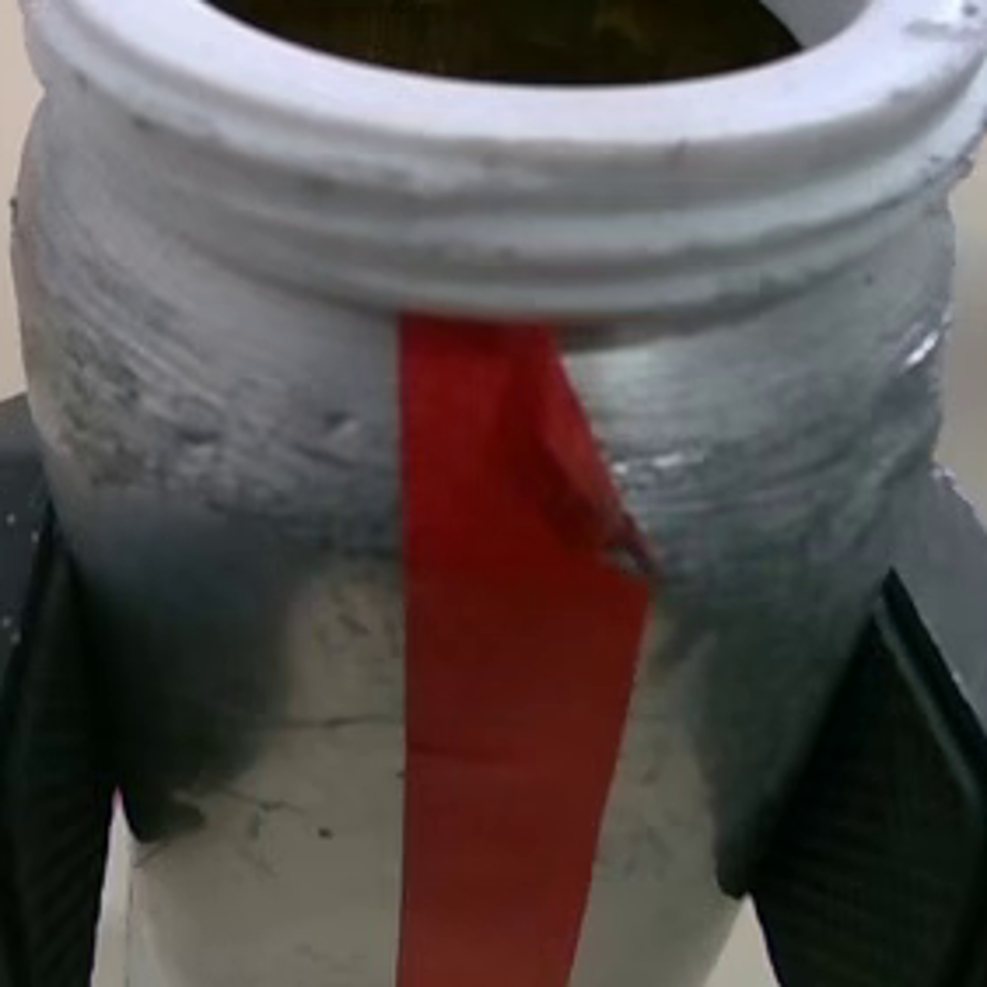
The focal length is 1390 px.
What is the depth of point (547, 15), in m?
0.073
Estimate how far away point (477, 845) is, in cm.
6.6
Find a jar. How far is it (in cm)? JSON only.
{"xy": [253, 208], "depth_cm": 5.3}
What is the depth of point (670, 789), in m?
0.065
